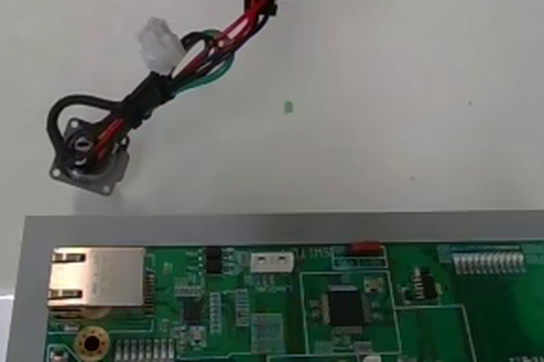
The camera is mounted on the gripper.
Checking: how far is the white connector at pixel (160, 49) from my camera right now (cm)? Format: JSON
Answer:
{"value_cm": 28.9}
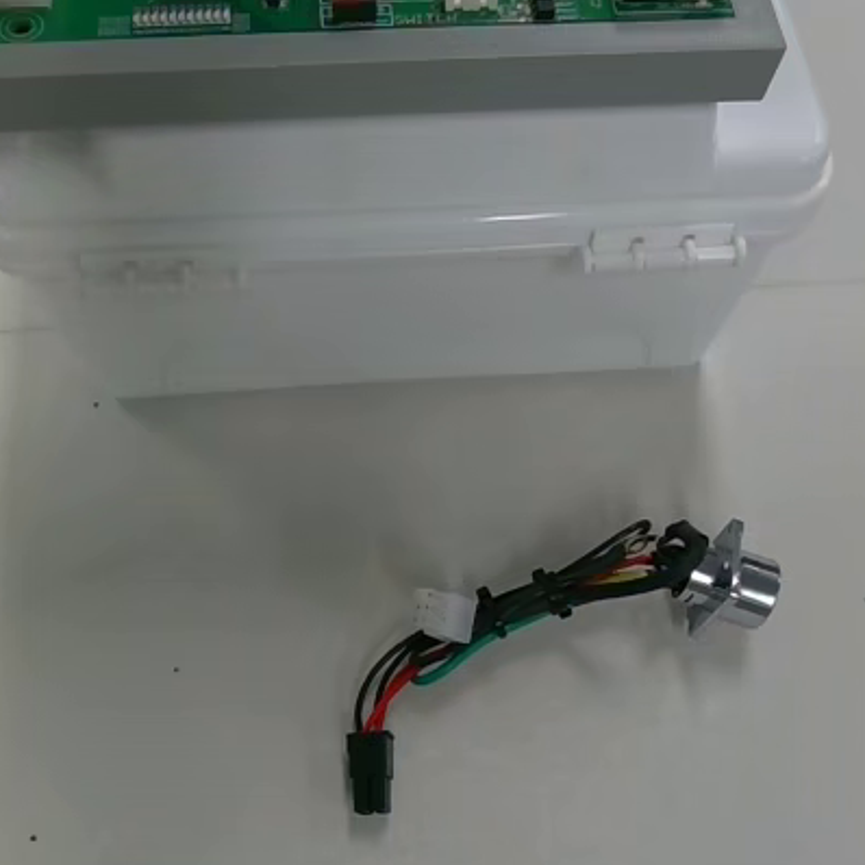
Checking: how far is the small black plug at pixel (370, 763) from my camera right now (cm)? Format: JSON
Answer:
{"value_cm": 27.6}
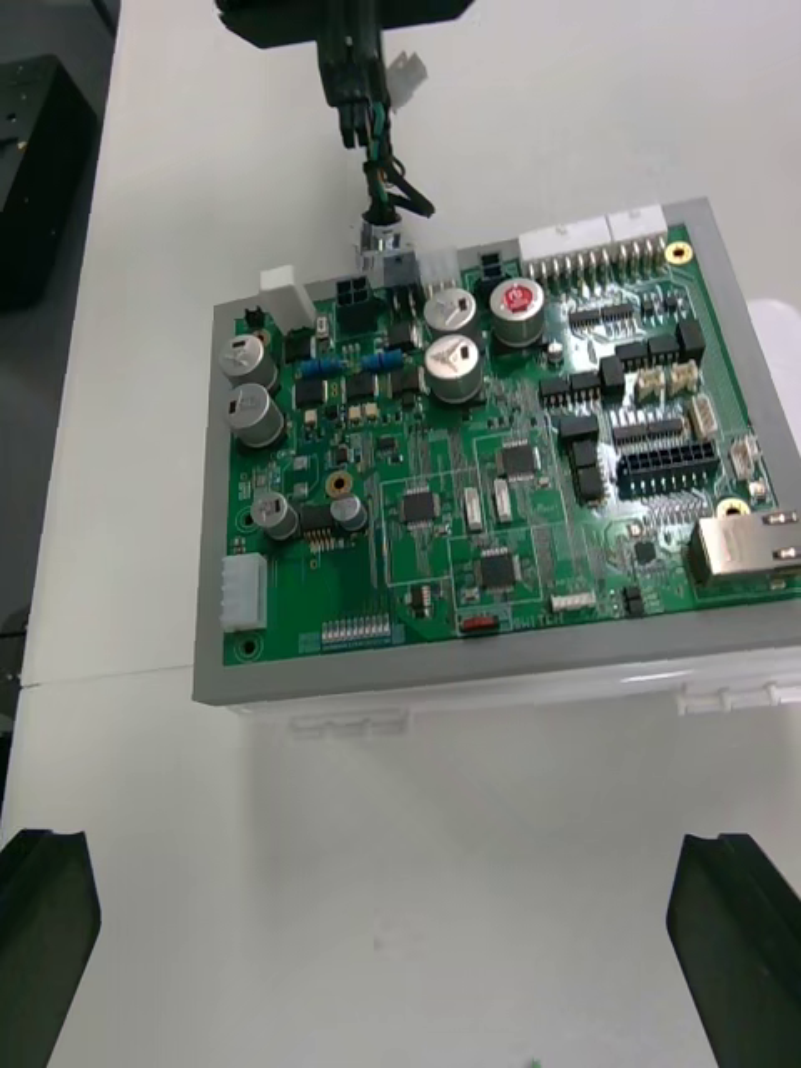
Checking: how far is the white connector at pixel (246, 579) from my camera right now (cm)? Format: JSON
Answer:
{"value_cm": 20.8}
